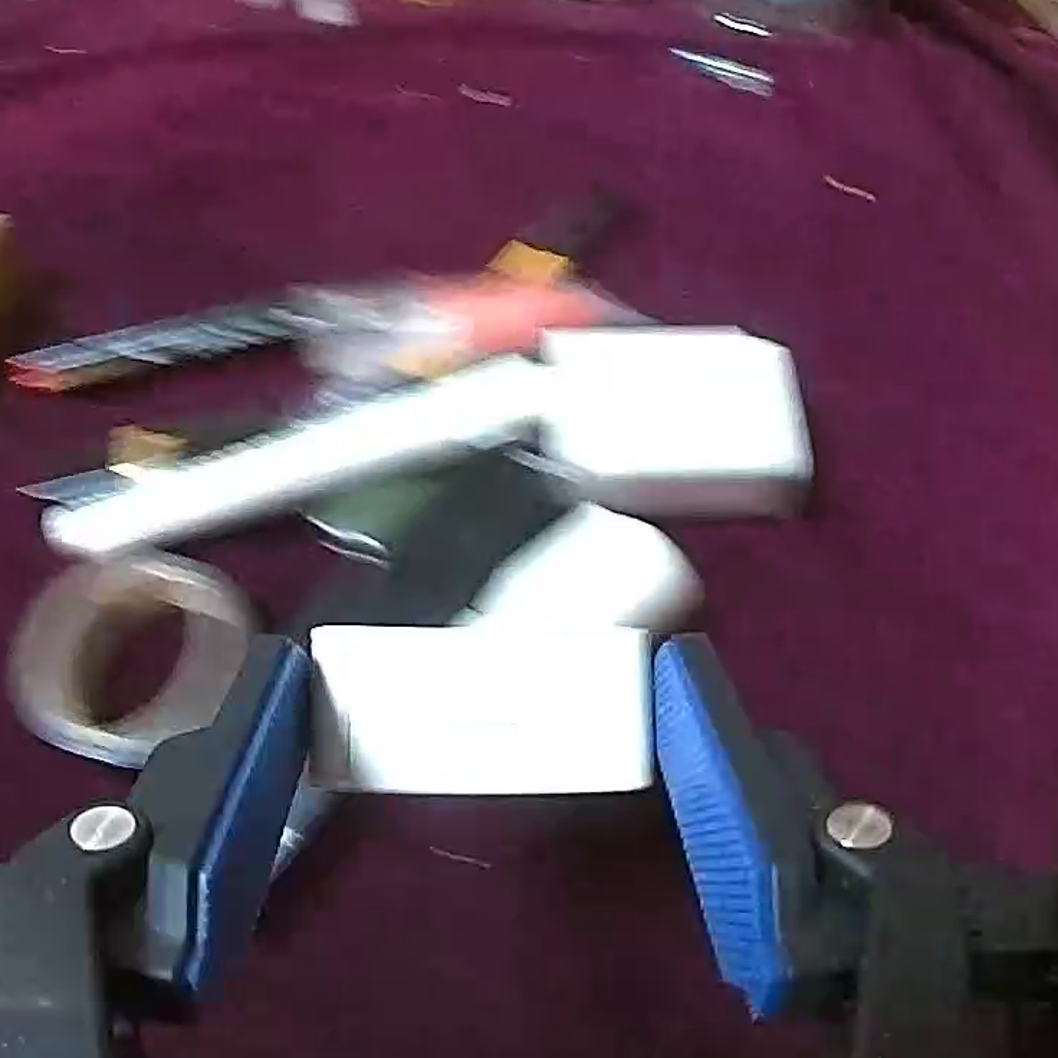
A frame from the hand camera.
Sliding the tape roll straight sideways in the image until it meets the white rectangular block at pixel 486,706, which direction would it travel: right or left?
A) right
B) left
A) right

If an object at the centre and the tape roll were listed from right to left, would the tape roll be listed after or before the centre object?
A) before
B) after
B) after

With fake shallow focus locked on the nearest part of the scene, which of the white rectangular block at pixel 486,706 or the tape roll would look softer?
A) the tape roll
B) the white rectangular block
A) the tape roll

